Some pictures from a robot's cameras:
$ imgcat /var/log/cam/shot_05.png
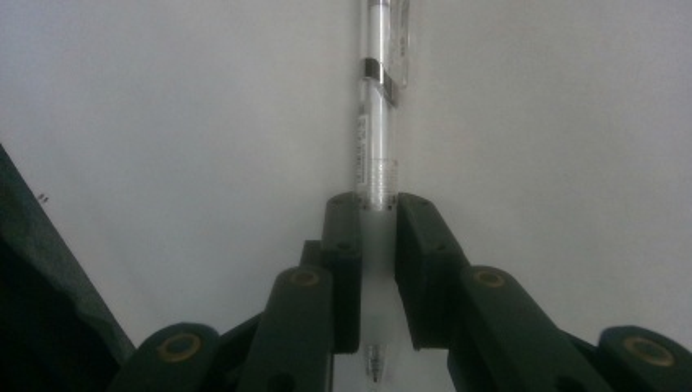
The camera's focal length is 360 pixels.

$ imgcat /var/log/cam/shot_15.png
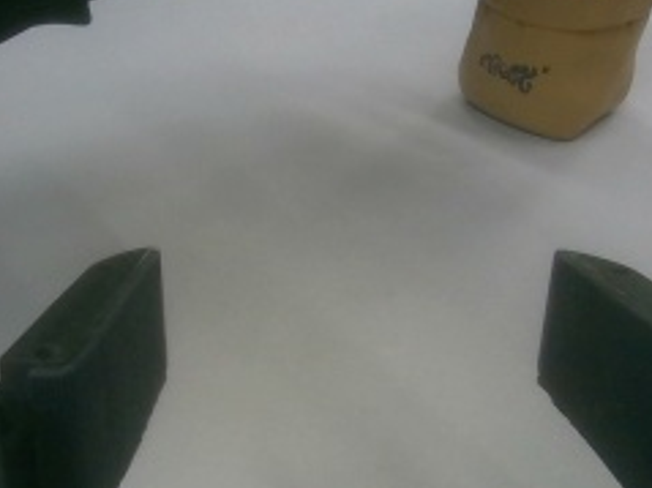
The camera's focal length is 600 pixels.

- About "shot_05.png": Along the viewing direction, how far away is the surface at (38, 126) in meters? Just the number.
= 0.110
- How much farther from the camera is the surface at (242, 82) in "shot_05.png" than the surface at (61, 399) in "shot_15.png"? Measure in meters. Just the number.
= 0.046
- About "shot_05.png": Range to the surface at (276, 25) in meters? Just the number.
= 0.110
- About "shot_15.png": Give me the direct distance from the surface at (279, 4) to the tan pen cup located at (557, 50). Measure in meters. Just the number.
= 0.262
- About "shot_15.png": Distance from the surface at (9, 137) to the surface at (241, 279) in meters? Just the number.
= 0.206
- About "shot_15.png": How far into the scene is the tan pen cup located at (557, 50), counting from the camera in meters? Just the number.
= 0.273
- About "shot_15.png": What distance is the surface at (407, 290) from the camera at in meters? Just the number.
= 0.241
